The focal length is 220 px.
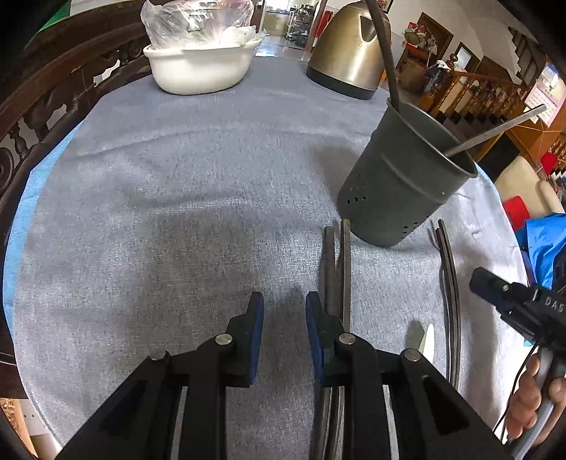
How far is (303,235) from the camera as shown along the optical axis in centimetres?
15.8

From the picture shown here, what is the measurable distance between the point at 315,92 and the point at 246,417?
0.42 m

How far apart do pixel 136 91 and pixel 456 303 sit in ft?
1.67

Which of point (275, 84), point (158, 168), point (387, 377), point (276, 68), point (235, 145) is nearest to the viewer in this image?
point (387, 377)

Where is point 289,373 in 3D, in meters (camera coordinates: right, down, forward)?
(0.005, 0.078, 0.113)

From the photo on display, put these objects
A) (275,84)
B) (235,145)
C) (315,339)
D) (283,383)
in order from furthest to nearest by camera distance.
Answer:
(275,84)
(235,145)
(283,383)
(315,339)

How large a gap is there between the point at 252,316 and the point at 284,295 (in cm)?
4.3

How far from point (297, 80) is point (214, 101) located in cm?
19.3

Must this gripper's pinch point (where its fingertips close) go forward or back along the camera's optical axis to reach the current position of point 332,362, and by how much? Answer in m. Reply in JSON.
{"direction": "back", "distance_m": 0.059}

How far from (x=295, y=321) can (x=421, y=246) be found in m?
0.15

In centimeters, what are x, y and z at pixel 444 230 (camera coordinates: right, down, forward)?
(18.0, -1.3, 19.2)

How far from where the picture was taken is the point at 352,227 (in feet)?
0.55

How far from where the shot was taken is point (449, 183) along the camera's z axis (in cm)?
10.0

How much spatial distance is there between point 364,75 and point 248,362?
498 millimetres

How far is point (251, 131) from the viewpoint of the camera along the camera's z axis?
208 mm

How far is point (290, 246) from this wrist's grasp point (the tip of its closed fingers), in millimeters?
39

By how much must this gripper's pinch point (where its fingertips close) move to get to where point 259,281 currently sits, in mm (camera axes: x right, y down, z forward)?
(-14, -10, 6)

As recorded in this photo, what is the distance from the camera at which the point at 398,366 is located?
0.218 ft

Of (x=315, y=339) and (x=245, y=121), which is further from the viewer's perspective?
(x=245, y=121)

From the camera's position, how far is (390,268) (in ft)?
0.53

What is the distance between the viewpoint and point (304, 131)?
0.748ft

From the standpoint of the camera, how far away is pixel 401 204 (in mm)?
128

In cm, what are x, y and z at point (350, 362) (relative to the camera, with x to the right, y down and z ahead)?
(2.5, 4.4, 6.8)

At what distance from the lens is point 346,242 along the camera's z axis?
0.16 meters

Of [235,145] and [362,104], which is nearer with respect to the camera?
[235,145]

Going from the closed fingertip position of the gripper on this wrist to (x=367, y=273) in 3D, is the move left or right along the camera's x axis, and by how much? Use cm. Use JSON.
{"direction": "right", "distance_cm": 6.5}

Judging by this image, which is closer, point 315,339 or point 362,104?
point 315,339
